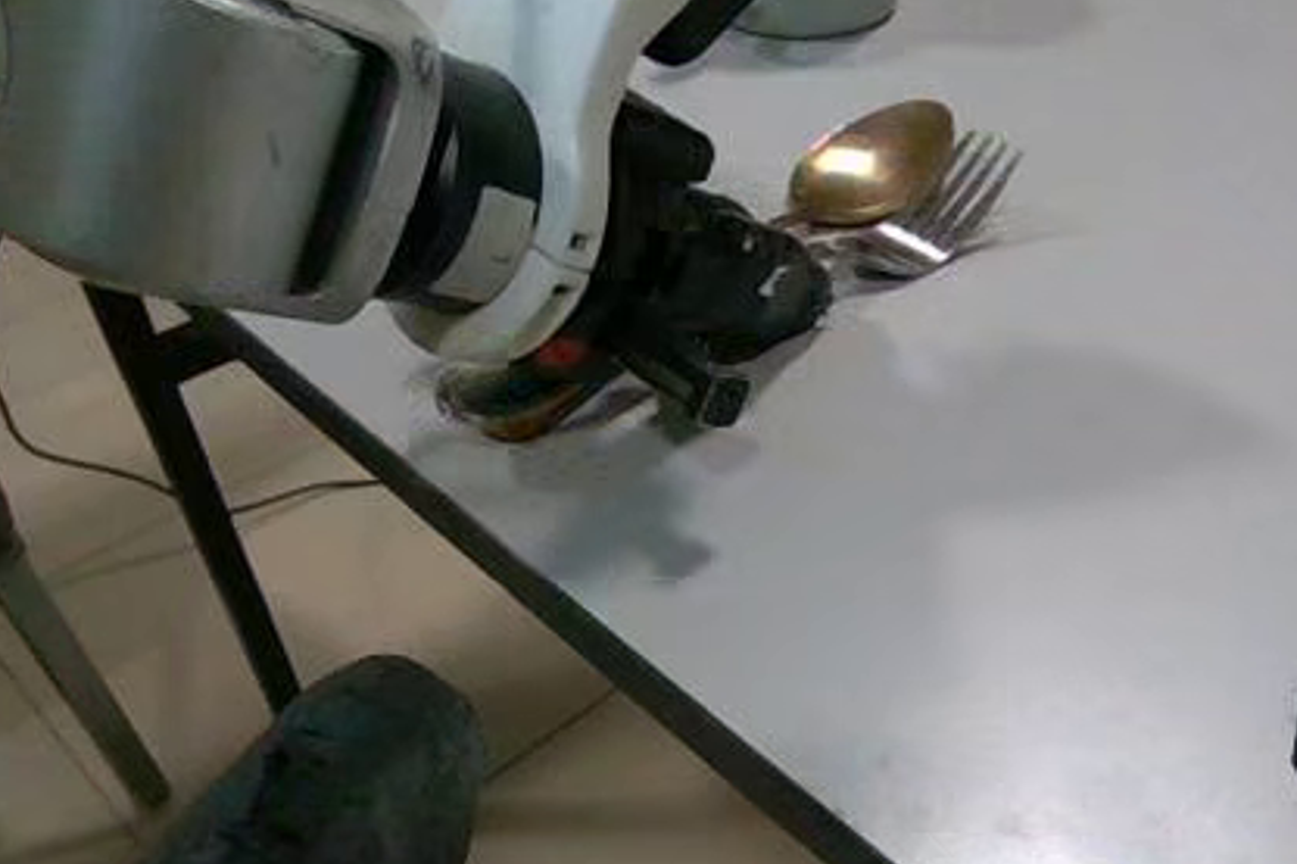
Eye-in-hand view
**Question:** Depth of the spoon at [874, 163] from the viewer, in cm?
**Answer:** Looks like 38cm.

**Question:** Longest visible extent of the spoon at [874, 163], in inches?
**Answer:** I'd put the spoon at [874, 163] at 2in.

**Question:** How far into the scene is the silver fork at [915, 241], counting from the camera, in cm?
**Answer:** The depth is 37cm.

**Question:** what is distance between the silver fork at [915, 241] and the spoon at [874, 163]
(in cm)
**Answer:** Estimated: 3cm.

